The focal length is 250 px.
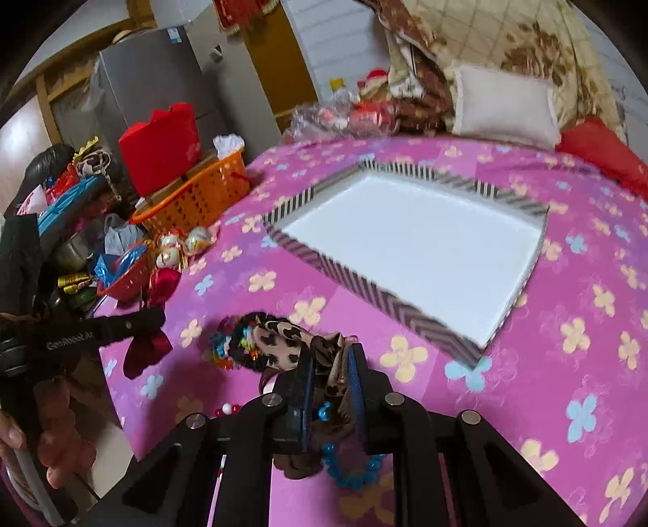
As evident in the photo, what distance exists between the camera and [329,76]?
893 mm

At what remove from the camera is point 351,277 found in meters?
0.224

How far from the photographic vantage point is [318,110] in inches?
32.26

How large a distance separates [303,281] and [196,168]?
41.2 cm

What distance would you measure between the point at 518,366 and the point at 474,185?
0.240 m

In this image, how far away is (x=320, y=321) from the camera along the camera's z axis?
0.770 ft

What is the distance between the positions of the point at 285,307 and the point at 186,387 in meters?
0.141

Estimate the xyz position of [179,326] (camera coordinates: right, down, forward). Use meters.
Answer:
(-0.198, 0.051, 0.294)

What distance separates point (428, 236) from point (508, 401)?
20.0 cm

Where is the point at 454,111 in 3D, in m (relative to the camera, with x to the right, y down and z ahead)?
(0.450, -0.620, 0.629)

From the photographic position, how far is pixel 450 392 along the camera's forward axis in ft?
0.500

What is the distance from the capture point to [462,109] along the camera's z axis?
0.601 meters

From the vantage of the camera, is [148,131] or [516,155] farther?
[516,155]

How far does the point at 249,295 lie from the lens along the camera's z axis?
29.3cm

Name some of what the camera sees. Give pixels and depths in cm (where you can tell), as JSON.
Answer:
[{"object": "leopard-print scrunchie", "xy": [283, 339]}, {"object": "pink flowered cloth", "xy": [526, 365], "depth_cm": 14.0}]

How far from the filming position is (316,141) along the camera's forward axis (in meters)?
0.754

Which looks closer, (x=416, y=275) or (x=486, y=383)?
(x=486, y=383)

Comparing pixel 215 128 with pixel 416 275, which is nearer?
pixel 416 275
